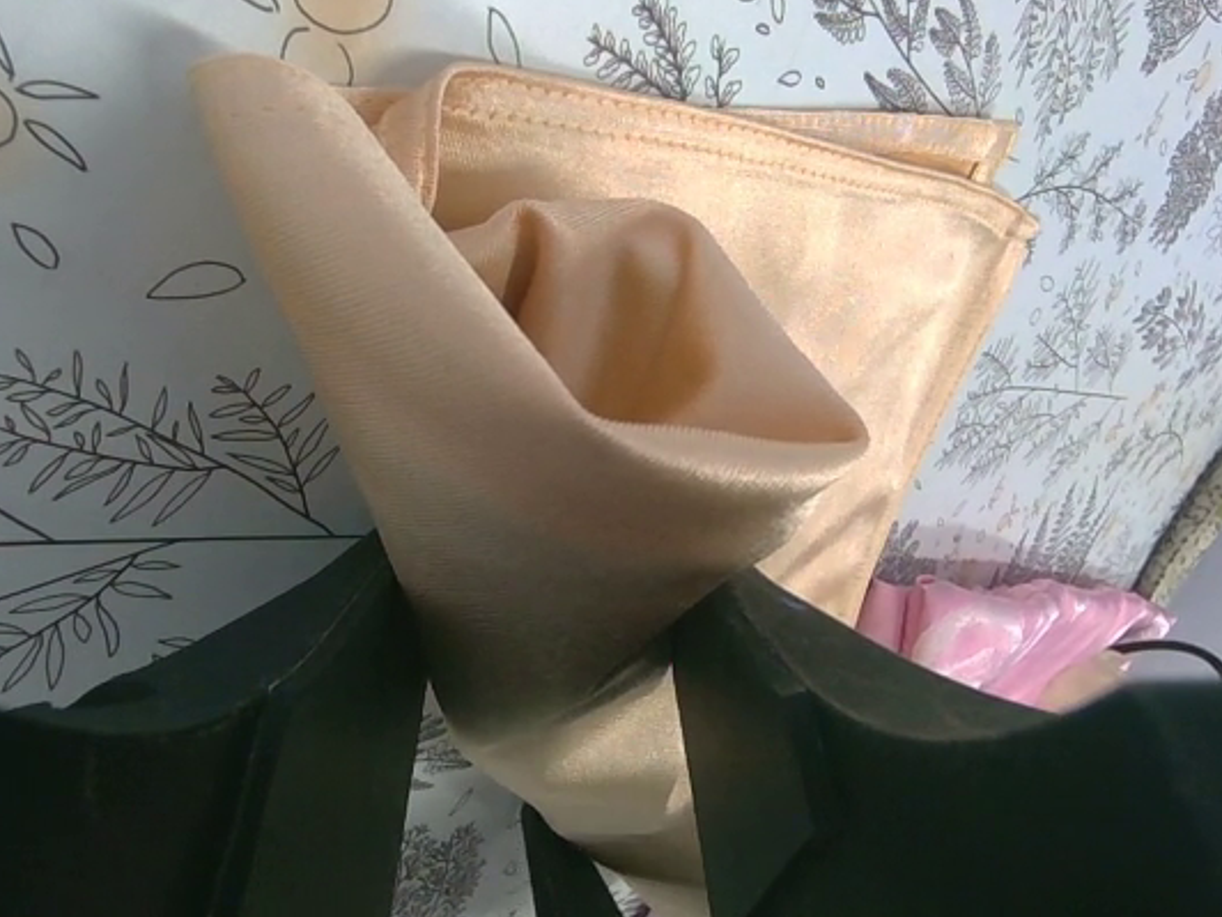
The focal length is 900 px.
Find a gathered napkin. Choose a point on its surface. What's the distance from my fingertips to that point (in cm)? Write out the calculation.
Where the fingertips would meet: at (545, 526), depth ~ 14.9 cm
Gathered napkin: at (642, 350), depth ~ 13.5 cm
Ahead = object depth - fingertip depth = 13.5 - 14.9 = -1.4 cm
Right of the fingertips ~ 1.5 cm
Down from the fingertips ~ -2.8 cm
Total distance = sqrt(ahead**2 + right**2 + down**2) = sqrt((-1.4)**2 + 1.5**2 + (-2.8)**2) = 3.5 cm
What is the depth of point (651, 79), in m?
0.139
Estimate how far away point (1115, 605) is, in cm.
46.5
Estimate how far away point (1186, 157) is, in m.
0.302
